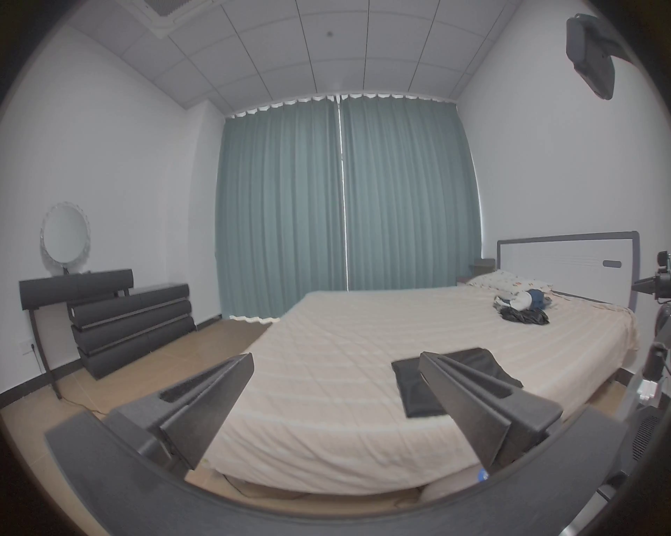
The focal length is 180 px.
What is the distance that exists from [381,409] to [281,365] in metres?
0.325

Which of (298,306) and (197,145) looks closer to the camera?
(298,306)

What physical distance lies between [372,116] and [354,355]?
8.425 ft

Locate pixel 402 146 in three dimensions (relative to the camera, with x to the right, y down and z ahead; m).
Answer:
(0.810, -1.454, 1.835)

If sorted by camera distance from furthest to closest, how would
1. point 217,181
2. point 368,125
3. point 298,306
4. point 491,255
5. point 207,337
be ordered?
point 217,181 > point 368,125 > point 491,255 > point 207,337 > point 298,306

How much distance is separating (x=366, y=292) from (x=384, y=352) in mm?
1046

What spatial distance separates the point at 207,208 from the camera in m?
1.878

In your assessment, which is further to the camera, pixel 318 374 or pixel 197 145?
pixel 197 145

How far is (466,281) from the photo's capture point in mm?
1768

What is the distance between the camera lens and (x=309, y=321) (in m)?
0.923

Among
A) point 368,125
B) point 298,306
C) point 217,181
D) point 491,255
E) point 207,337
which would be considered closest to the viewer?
point 298,306

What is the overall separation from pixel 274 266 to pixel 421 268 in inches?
66.66

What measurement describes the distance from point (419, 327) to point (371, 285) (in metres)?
1.221

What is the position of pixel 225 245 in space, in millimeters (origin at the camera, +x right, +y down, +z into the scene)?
(-1385, -283, 2065)

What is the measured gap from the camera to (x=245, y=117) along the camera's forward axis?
1930 millimetres

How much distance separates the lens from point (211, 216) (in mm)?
1965

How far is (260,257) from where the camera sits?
2.049m

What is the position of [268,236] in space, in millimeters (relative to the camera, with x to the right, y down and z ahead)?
(-779, -371, 2023)

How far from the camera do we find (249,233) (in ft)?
6.684

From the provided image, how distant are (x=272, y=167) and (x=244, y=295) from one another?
1.609 meters

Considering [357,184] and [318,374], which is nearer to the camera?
[318,374]

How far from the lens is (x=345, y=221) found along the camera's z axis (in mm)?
1950

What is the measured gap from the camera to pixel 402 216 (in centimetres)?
190.5
